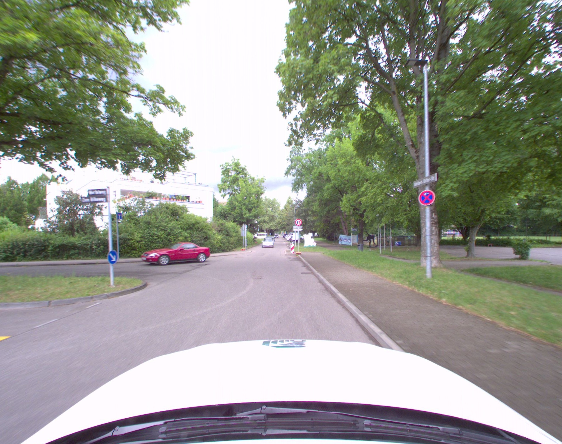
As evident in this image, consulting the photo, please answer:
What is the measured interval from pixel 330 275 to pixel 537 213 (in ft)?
149

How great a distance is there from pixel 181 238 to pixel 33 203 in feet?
130

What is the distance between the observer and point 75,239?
17.0 meters

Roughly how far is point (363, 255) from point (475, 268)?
588 cm

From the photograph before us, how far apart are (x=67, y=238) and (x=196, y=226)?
28.0 feet

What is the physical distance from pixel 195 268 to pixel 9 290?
7.44 metres

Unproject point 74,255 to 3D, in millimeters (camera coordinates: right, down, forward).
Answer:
(-12865, 2107, 16649)

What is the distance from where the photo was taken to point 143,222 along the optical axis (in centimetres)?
1925

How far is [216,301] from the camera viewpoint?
6.42 m

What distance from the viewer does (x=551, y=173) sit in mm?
11379

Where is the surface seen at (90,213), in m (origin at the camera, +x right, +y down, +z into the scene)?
(-13.74, -0.57, 19.41)

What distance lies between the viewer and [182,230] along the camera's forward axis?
2160 centimetres

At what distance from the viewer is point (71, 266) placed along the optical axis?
1439 centimetres

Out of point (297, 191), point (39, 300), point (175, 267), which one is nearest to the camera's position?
point (39, 300)

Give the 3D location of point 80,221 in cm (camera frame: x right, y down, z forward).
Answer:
(-1417, 0, 1894)

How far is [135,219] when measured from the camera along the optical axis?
20.5m

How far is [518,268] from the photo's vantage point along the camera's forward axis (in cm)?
1427

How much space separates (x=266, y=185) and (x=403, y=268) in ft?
145

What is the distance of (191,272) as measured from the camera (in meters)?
11.9

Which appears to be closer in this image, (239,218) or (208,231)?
(208,231)

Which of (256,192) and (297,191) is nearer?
(297,191)

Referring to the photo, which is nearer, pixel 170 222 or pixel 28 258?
pixel 28 258

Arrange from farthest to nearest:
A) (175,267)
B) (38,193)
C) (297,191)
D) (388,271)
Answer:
(38,193) > (297,191) > (175,267) > (388,271)
